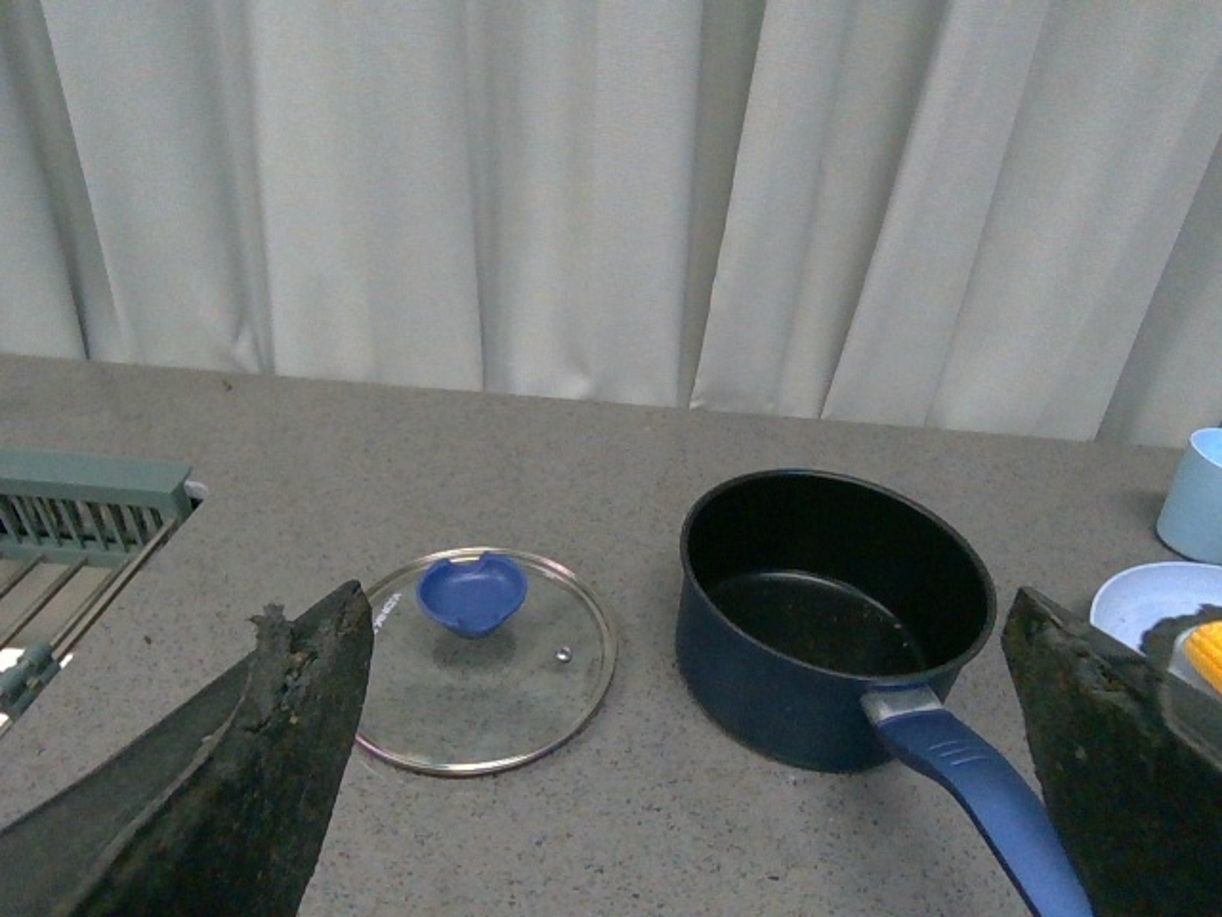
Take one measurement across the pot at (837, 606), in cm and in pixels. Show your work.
Real size ~ 13.6 cm
Edges: (855, 770), (978, 559)
Apparent size = sqrt((978 - 855)**2 + (770 - 559)**2) = 244 px
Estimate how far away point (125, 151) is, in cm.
61.8
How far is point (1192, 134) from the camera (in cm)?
57.3
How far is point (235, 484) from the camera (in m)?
0.59
